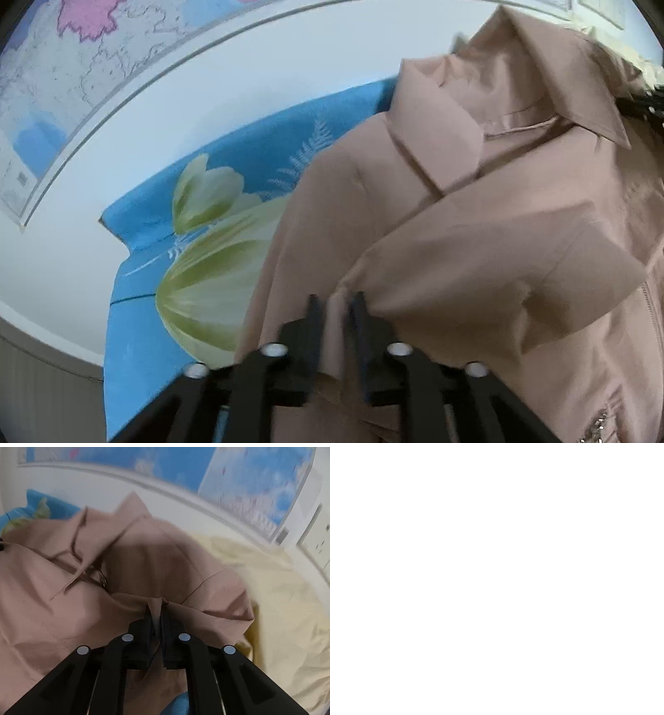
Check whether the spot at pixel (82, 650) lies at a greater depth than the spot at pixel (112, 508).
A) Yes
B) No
B)

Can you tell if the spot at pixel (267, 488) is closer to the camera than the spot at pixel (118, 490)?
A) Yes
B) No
A)

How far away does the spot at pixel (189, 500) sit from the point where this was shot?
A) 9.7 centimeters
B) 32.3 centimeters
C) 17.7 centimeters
C)

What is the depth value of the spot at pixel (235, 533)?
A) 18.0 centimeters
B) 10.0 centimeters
A)

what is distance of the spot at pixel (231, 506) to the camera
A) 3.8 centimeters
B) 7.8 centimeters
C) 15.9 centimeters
C)

